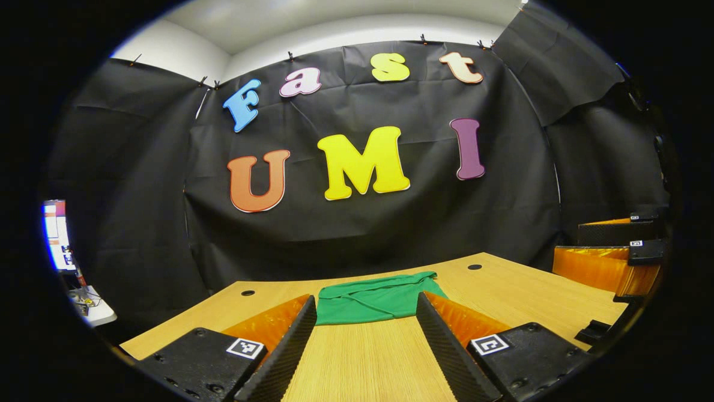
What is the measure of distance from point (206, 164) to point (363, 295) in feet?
3.10

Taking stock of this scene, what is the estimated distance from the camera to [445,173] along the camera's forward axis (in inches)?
26.26

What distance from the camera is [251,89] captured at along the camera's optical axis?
78.8 centimetres

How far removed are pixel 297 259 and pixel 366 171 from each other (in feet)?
1.63

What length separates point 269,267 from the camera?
73.8 centimetres

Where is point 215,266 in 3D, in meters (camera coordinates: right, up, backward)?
(-0.705, -0.354, -0.708)

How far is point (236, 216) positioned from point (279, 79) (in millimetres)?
827

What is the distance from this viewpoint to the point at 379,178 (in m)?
0.73

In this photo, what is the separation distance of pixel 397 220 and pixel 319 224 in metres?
0.31

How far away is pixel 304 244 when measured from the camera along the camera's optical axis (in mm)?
745

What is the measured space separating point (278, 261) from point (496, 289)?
80.4 centimetres

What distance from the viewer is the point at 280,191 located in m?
0.77

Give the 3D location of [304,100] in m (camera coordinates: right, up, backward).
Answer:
(-0.249, 0.537, -0.764)

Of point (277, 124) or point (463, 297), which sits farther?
point (277, 124)

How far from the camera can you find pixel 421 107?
2.201ft

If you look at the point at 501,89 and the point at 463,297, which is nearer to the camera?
the point at 463,297

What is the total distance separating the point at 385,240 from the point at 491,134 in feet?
2.31

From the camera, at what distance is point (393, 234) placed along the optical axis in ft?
2.40

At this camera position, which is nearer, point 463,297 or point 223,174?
point 463,297

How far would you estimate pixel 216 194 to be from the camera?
0.72 m

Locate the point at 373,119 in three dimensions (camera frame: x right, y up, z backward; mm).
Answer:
(66, 378, -718)
